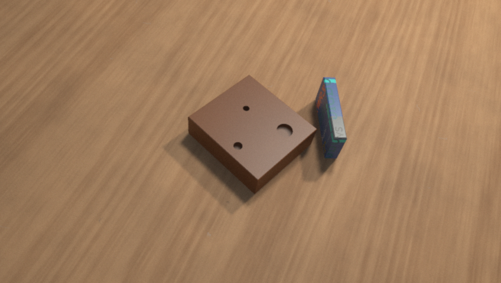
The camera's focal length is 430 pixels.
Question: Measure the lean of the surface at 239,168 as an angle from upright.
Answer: 0 deg

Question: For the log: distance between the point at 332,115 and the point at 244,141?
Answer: 7.4 centimetres

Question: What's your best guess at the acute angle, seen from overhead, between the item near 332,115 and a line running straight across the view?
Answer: 88 deg

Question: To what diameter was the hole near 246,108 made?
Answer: 0.6 centimetres

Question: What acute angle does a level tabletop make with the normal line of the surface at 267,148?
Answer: 90 deg

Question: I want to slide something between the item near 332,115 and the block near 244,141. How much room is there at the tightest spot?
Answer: 1.0 centimetres

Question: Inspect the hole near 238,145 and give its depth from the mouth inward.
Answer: 0.4 centimetres

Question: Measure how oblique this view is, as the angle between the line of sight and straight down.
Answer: 34 deg

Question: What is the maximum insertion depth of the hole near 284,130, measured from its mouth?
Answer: 0.4 centimetres

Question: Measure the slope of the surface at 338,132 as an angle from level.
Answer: 0 deg

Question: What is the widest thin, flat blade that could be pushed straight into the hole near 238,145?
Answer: 0.7 centimetres

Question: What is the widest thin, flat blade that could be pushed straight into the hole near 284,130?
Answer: 1.3 centimetres

